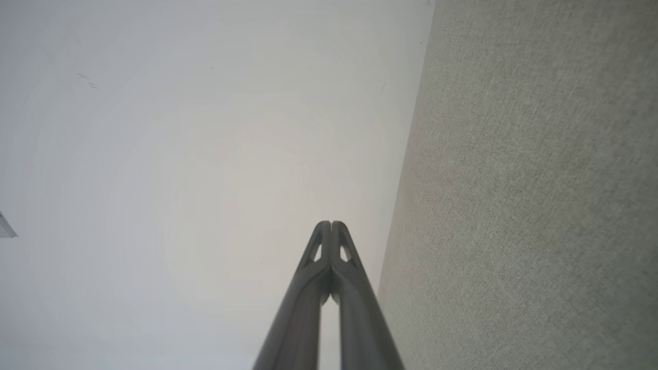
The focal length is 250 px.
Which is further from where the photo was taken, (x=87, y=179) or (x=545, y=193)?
(x=87, y=179)

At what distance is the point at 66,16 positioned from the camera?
0.40 metres

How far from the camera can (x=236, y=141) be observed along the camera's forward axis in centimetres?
52.1

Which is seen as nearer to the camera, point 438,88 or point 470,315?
point 470,315

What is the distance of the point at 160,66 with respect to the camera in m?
0.44

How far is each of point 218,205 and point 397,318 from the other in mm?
429

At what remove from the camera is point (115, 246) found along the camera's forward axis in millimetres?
595

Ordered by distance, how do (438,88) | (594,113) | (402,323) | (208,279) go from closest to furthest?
(594,113), (438,88), (402,323), (208,279)

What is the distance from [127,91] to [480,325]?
2.017 feet

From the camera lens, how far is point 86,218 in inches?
21.79

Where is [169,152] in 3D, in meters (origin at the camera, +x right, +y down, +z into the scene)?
(-0.319, -0.065, 0.510)

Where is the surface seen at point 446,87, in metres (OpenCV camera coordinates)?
(0.123, -0.100, 0.260)

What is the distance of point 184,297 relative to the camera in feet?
2.23

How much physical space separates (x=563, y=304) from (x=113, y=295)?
89.4cm

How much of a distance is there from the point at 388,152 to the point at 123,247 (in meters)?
0.67

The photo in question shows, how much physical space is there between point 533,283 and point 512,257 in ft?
0.06

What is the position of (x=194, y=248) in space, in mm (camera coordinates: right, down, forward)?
(-326, 156, 618)

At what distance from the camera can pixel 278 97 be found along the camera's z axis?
1.656 ft

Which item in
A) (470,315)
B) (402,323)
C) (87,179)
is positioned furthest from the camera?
(87,179)

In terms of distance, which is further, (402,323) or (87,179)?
(87,179)

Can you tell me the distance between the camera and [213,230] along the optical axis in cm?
60.2

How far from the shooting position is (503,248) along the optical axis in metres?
0.17

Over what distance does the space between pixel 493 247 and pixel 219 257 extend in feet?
2.02
